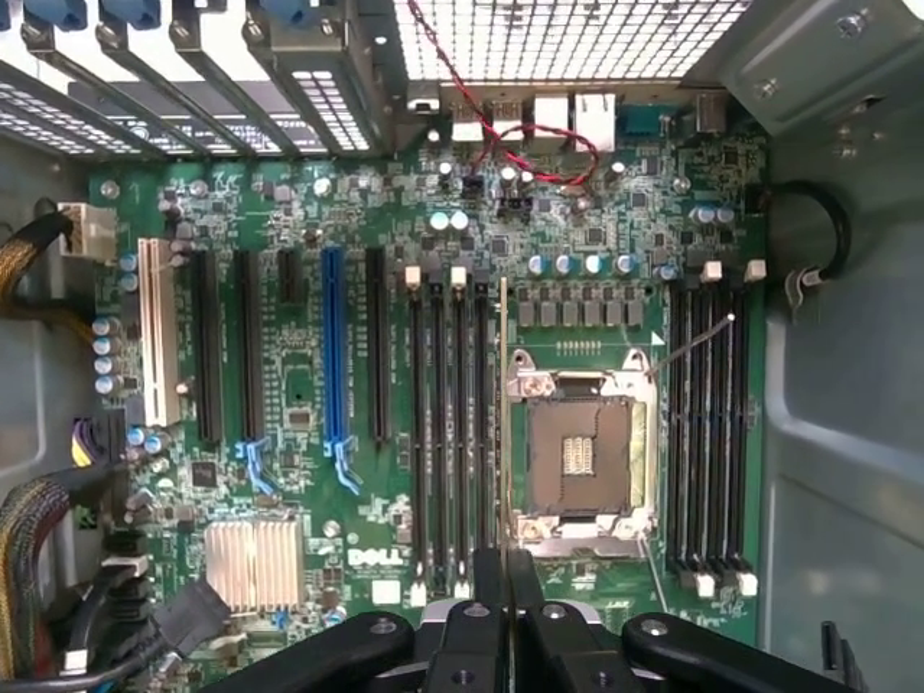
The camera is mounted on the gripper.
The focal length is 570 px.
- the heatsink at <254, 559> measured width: 48 mm
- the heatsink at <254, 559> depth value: 278 mm
